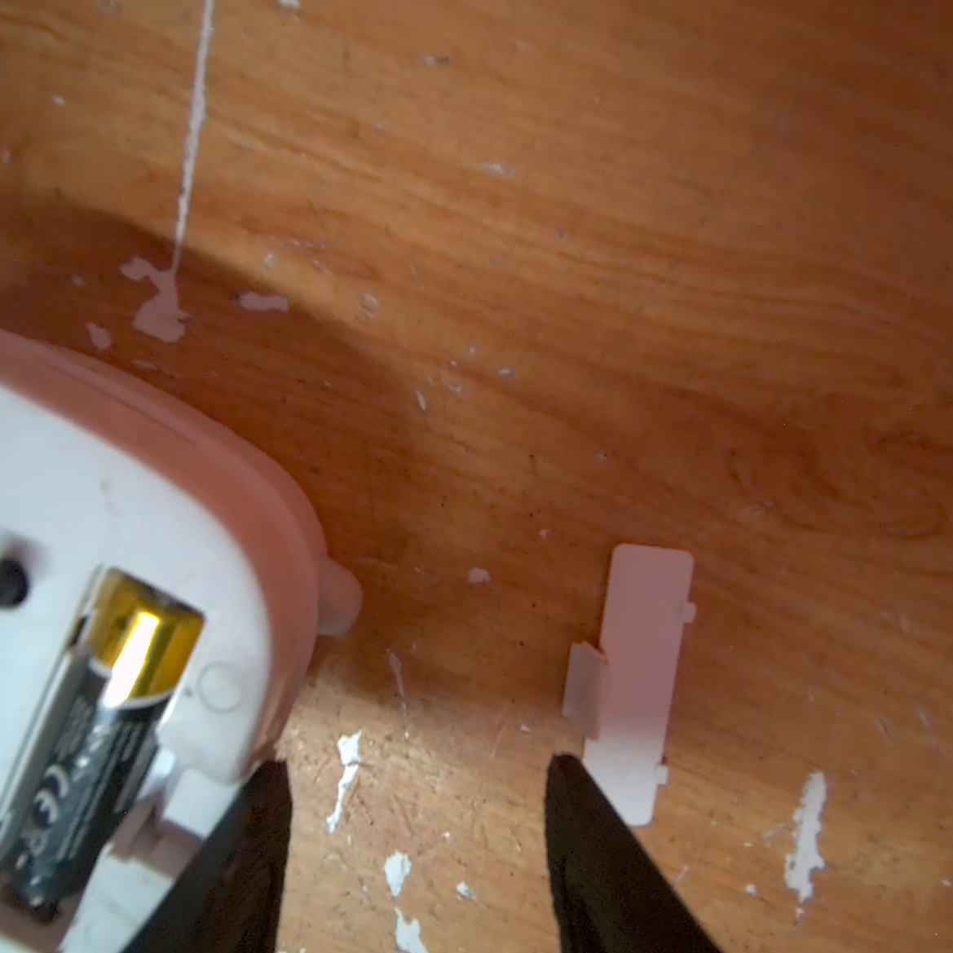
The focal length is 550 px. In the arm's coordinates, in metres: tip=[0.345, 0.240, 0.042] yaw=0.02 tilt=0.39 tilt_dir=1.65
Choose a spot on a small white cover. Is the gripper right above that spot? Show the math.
Small white cover: at (637, 677)
Going straight down, the gripper lands at: (427, 713)
Error right in the image ~ 0.046 m
Error up in the image ~ 0.008 m
Image right, in the arm's axes = (cos(yaw), sin(yaw)) = (cos(0.02), sin(0.02)) = (1.000, 0.020)
Image up, in the arm's axes = (-sin(yaw), cos(yaw)) = (-0.020, 1.000)
Move = error right * image right + error up * image up = 0.046 * (1.000, 0.020) + 0.008 * (-0.020, 1.000) = (0.046, 0.009) m
New position = tip + move = (0.345, 0.240) + (0.046, 0.009) = (0.391, 0.249) m
Distance to move = sqrt(0.046**2 + 0.009**2) = 0.047 m
Lined up (within 0.02 m)? 0.047 >= 0.02, so no
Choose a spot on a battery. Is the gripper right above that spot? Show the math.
Battery: at (103, 728)
Going straight down, the gripper lands at: (427, 713)
Error right in the image ~ -0.048 m
Error up in the image ~ 0.016 m (measured in the arm's xy plane; from this camera angle, the point appears below the landing spot)
Image right, in the arm's axes = (cos(yaw), sin(yaw)) = (cos(0.02), sin(0.02)) = (1.000, 0.020)
Image up, in the arm's axes = (-sin(yaw), cos(yaw)) = (-0.020, 1.000)
Move = error right * image right + error up * image up = -0.048 * (1.000, 0.020) + 0.016 * (-0.020, 1.000) = (-0.048, 0.015) m
New position = tip + move = (0.345, 0.240) + (-0.048, 0.015) = (0.297, 0.255) m
Distance to move = sqrt((-0.048)**2 + 0.015**2) = 0.050 m
Lined up (within 0.02 m)? 0.050 >= 0.02, so no
